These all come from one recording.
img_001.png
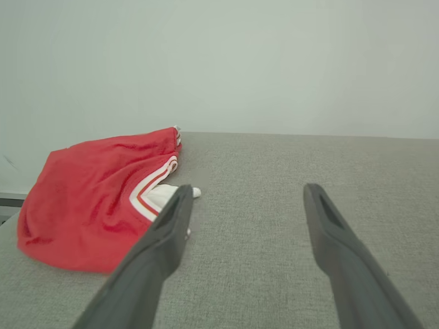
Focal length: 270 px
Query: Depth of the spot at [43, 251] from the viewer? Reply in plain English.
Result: I'd say 9.9 inches.
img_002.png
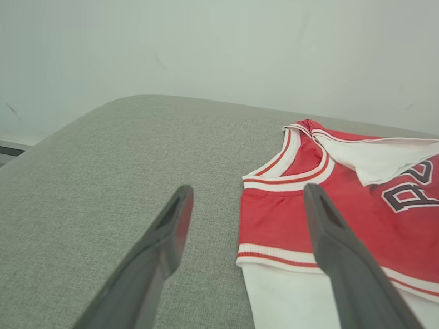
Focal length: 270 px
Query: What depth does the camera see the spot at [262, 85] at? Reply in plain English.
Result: I'd say 25.4 inches.
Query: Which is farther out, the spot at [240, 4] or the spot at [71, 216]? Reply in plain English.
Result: That's the spot at [240, 4].
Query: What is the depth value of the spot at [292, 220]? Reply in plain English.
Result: Depth: 9.0 inches.
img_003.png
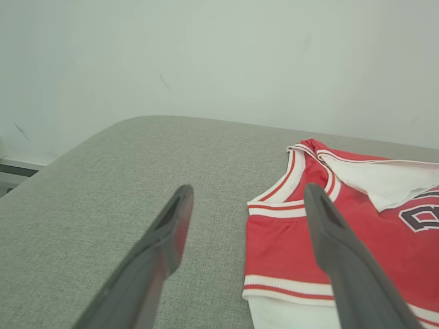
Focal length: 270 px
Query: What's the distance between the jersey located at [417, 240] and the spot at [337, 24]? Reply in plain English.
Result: That's roughly 19.2 inches.
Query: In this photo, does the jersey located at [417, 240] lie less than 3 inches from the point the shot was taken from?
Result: no
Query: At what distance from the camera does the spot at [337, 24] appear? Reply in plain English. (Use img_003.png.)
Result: Roughly 21.5 inches.
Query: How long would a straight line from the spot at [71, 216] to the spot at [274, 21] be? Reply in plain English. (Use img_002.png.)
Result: Looks like 21.2 inches.
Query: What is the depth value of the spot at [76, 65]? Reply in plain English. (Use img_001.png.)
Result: I'd estimate 27.4 inches.
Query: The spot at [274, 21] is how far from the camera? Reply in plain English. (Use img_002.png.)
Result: Maybe 22.8 inches.
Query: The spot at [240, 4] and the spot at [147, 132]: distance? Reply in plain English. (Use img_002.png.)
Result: Roughly 14.9 inches in a straight line.
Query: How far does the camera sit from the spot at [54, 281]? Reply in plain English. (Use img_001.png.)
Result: Close to 9.5 inches.
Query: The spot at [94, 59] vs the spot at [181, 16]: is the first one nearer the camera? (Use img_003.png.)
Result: no
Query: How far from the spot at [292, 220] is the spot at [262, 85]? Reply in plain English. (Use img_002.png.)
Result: Roughly 18.9 inches in a straight line.
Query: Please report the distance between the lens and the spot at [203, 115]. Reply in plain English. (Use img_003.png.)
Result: That's 27.5 inches.
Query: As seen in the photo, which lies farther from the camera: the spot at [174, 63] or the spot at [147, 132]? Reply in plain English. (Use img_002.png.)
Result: The spot at [174, 63] is further away.
